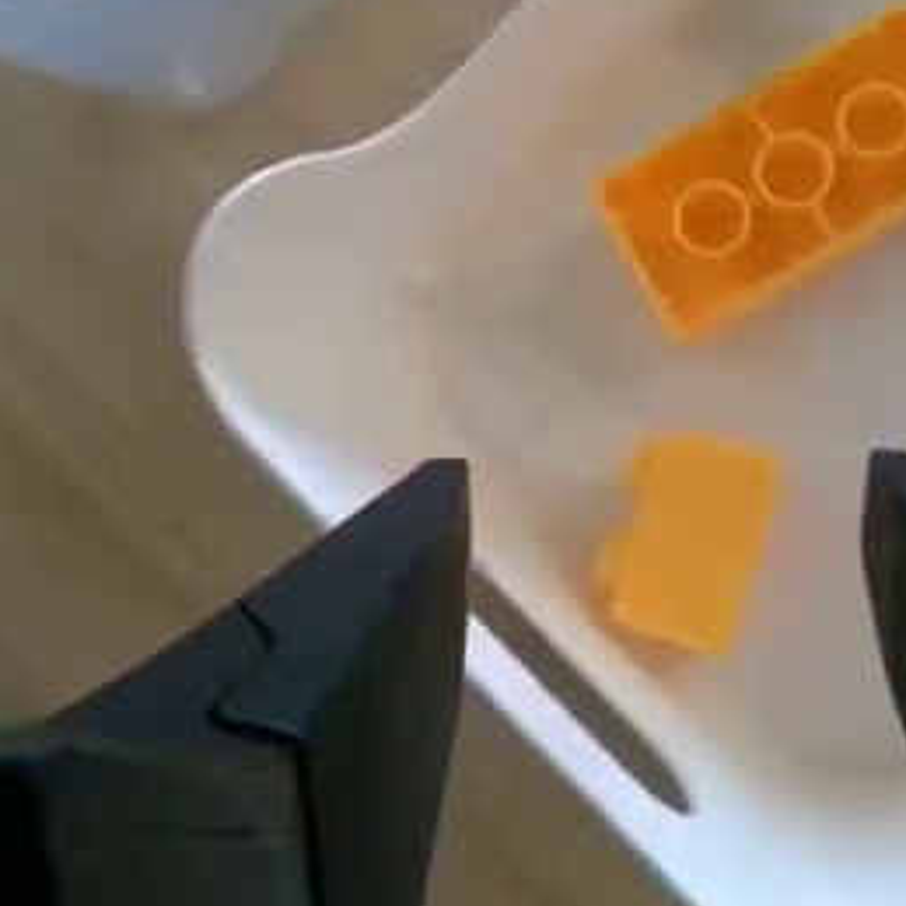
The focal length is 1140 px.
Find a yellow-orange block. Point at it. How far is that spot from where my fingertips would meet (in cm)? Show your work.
Where the fingertips would meet: at (682, 499), depth ≈ 10.9 cm
Yellow-orange block: at (855, 141), depth ≈ 19.4 cm
Ahead = object depth − fingertip depth = 19.4 − 10.9 = 8.5 cm
Right of the fingertips ≈ 3.8 cm
Down from the fingertips ≈ -4.6 cm
Distance = √(ahead² + right² + down²) = √(8.5² + 3.8² + (-4.6)²) = 10.4 cm
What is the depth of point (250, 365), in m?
0.154
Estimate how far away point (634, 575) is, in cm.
17.7
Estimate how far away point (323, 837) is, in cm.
6.4
